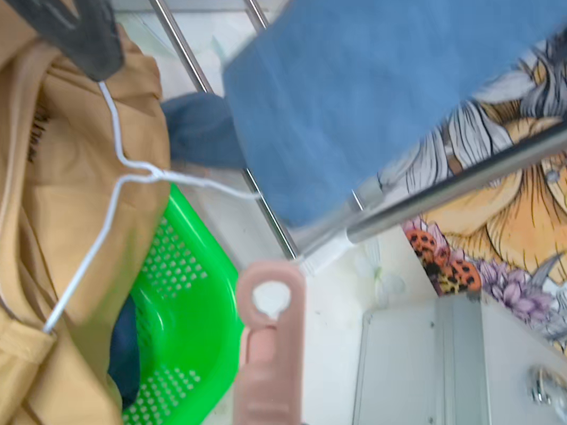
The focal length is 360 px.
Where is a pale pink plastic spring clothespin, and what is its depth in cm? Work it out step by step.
Position in the image: (267, 388)
Edge pixels: (234, 400), (301, 402)
Size in pixels = √((301 − 234)² + (402 − 400)²) = 67 px
True size ≈ 1.4 cm
Depth = focal length × true size / size in pixels = 360 × 1.4 / 67 = 7.5 cm
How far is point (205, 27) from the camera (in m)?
0.497
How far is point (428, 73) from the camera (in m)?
0.089
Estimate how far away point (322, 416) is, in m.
0.416
